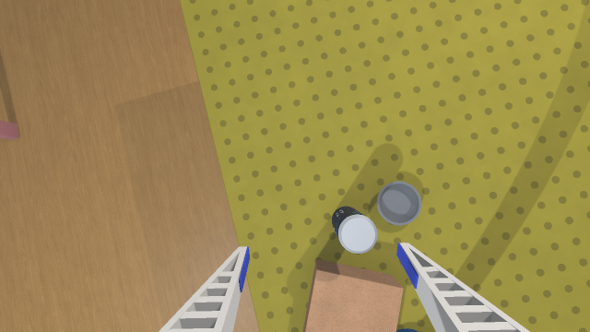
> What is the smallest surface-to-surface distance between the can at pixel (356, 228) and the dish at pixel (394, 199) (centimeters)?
3.1 centimeters
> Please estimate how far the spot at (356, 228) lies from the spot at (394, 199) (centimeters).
16.0 centimeters
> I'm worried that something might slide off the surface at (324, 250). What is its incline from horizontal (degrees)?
0°
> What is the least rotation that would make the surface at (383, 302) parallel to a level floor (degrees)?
0°
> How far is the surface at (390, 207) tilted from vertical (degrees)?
89°
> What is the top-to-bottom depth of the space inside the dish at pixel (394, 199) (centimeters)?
1.7 centimeters
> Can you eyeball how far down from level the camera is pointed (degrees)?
85°
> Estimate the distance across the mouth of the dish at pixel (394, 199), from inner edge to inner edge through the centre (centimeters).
6.9 centimeters
